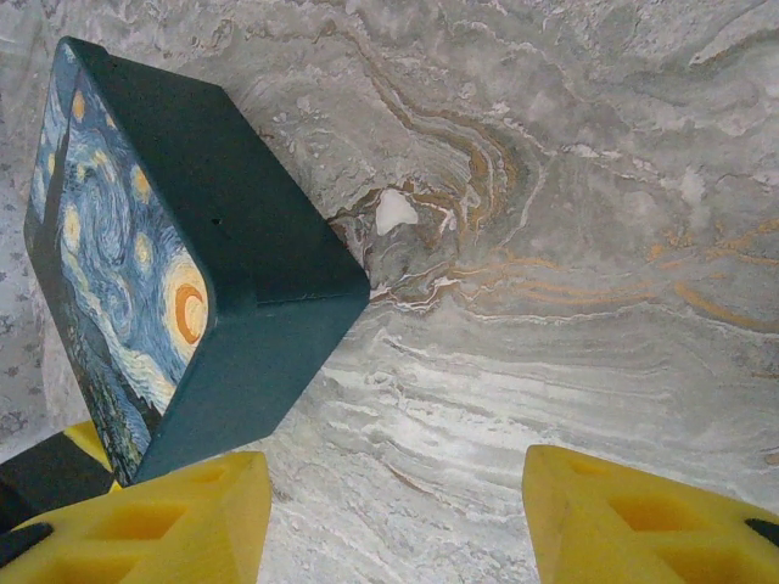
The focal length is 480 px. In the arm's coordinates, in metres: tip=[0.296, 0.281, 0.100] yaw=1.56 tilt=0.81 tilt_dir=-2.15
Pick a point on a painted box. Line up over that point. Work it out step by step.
Painted box: pixel (201, 288)
Where the gripper would land: (563, 390)
Offset right in the picture: about -0.082 m
Offset up in the picture: about 0.036 m
Picture right, in the arm's axes = (cos(yaw), sin(yaw)) = (cos(1.56), sin(1.56)) = (0.011, 1.000)
Picture up, in the arm's axes = (-sin(yaw), cos(yaw)) = (-1.000, 0.011)
Move = offset right * picture right + offset up * picture up = -0.082 * (0.011, 1.000) + 0.036 * (-1.000, 0.011) = (-0.037, -0.082) m
New position = tip + move = (0.296, 0.281) + (-0.037, -0.082) = (0.259, 0.199) m
Distance to move = sqrt((-0.037)^2 + (-0.082)^2) = 0.090 m
Lined up before moving (within 0.02 m)? 0.090 >= 0.02, so no
